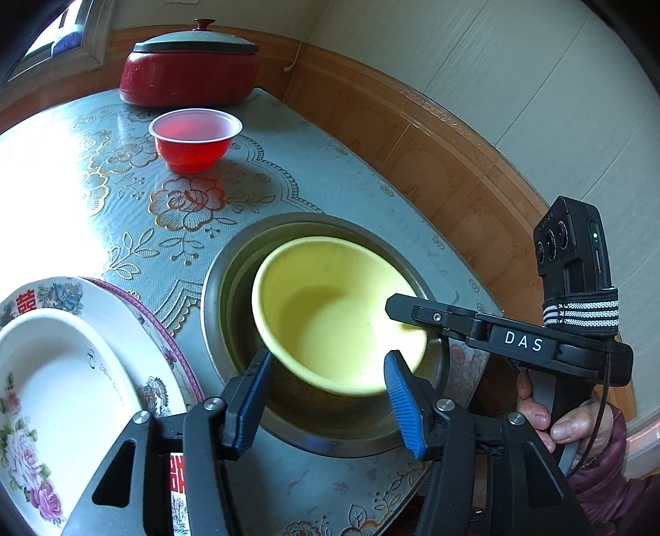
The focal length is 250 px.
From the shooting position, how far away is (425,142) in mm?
917

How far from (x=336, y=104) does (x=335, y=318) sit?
1366mm

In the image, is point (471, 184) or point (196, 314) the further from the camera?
point (471, 184)

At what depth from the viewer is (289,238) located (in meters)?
0.185

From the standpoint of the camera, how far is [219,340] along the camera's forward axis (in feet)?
0.403

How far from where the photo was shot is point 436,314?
0.489ft

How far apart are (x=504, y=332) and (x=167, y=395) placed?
169 millimetres

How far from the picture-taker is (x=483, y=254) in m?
0.942

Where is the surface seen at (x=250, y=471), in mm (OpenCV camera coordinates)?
(-51, 120, 128)

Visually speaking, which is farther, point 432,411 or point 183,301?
point 183,301

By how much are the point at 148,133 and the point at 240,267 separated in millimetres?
343

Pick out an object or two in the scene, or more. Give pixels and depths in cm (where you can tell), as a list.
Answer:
- lid [199, 41]
- red plastic bowl [195, 138]
- yellow bowl [330, 326]: 18.1 cm
- metal basin [221, 268]: 14.4 cm

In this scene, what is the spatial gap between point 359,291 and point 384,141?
3.693 feet

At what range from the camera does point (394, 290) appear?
187mm

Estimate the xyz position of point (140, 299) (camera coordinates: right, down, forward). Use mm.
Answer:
(-147, 9, 158)

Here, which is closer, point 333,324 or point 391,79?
point 333,324

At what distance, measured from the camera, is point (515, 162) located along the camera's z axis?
0.689 meters

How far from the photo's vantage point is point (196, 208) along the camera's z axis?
0.229 m
